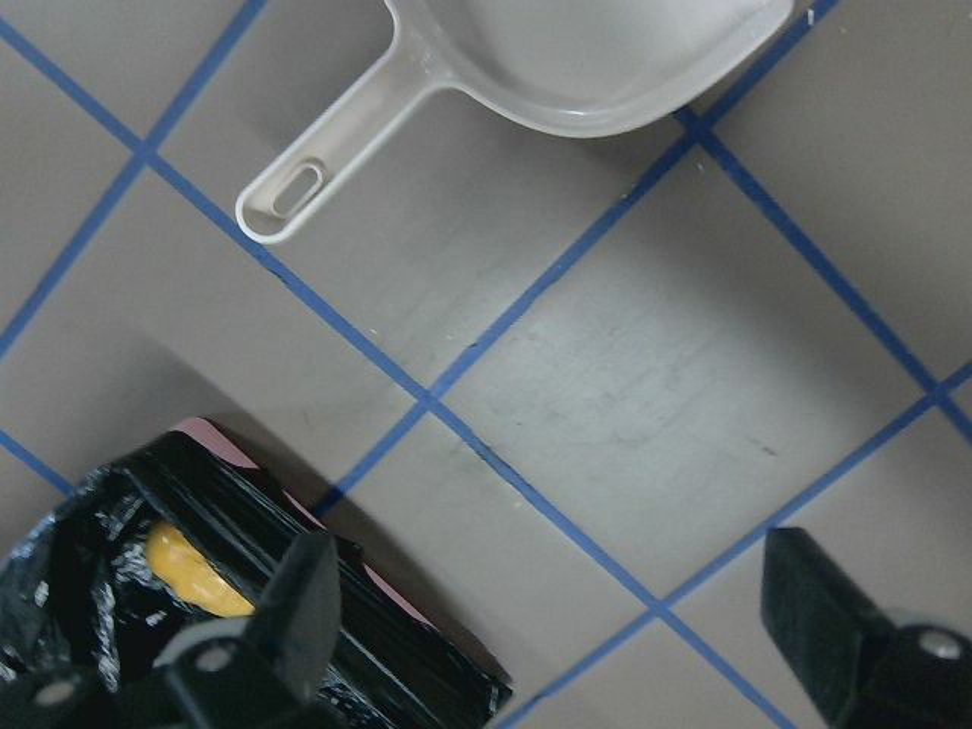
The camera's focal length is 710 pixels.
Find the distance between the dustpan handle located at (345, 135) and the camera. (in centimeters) approx. 37.1 centimeters
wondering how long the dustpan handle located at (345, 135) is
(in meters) approx. 0.152 meters
